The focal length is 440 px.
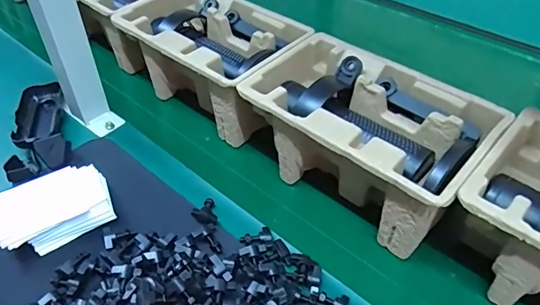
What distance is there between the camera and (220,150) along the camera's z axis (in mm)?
541

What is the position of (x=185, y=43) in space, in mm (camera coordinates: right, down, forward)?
(-99, -126, 504)

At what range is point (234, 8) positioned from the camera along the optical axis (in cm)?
57.8

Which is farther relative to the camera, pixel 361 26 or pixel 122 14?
pixel 361 26

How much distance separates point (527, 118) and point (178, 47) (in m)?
0.36

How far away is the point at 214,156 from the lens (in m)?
0.54

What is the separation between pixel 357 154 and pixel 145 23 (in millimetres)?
328

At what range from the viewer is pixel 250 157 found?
530 mm

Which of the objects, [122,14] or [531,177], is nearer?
[531,177]

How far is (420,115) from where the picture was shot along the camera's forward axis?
46.0 cm

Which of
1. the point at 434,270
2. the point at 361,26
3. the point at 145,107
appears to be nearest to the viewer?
the point at 434,270

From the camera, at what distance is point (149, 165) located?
50.7 cm

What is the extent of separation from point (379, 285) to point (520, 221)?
141 millimetres

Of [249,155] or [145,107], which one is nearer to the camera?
[249,155]

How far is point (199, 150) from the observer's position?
0.55m

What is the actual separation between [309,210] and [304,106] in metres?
0.11

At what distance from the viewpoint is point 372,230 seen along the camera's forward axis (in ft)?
1.52

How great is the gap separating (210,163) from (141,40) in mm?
174

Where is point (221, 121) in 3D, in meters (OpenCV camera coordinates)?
(-0.059, -0.036, 0.524)

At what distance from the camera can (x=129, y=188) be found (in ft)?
1.60

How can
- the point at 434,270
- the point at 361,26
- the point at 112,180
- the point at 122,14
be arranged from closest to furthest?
the point at 434,270, the point at 112,180, the point at 122,14, the point at 361,26

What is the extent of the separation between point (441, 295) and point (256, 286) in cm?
17.4

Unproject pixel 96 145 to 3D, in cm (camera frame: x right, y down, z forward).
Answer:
(-21.6, -0.9, 53.3)
